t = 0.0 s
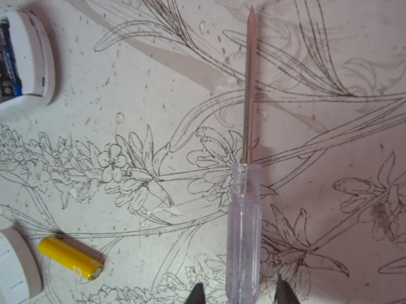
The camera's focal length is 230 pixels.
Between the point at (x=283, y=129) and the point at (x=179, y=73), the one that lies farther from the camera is the point at (x=179, y=73).
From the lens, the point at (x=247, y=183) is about 4.6 inches away.
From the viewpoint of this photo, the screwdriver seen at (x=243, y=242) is 4.7 inches away.
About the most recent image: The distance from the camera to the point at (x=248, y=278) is 4.7 inches.
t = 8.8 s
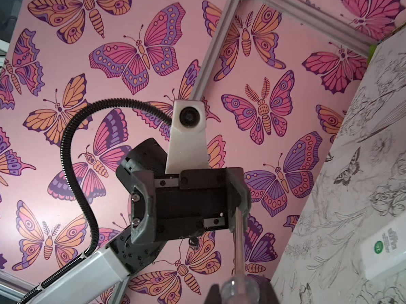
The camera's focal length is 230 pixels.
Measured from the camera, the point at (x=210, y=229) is 10.2 inches away.
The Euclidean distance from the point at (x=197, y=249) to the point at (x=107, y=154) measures 14.7 inches.
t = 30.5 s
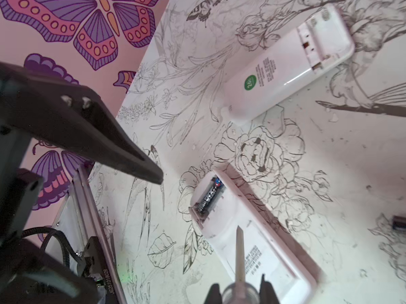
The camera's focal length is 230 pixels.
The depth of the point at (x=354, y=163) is 6.2 inches.
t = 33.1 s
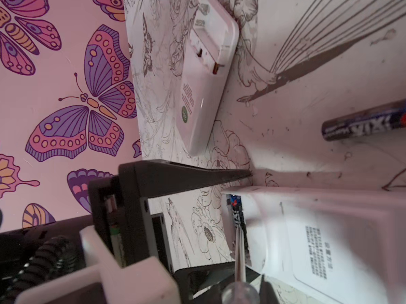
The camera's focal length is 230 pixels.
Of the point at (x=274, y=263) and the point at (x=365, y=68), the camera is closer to the point at (x=365, y=68).
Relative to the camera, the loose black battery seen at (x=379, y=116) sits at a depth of 3.2 inches.
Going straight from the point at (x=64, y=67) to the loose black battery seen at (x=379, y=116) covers 23.0 inches.
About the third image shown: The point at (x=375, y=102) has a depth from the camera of 6.2 inches.
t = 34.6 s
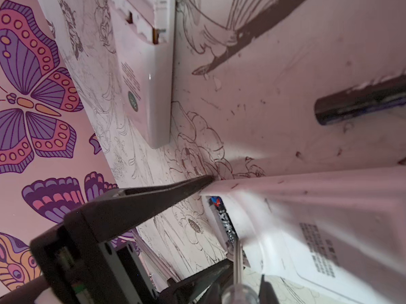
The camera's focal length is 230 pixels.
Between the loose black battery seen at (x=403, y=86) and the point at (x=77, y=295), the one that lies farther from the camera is the point at (x=77, y=295).
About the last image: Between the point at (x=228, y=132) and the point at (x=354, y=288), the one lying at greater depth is the point at (x=228, y=132).
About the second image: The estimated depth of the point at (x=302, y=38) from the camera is 24.6 inches.
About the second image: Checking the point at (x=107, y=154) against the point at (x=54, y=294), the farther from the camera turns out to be the point at (x=107, y=154).
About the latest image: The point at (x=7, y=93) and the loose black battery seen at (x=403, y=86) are 22.8 inches apart.
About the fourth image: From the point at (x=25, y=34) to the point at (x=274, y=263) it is 22.9 inches.
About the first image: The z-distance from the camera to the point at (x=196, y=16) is 5.1 inches.
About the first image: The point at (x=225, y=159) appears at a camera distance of 4.9 inches.
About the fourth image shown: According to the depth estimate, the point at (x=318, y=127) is 4.5 inches from the camera.
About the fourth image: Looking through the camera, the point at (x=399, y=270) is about 2.8 inches away.
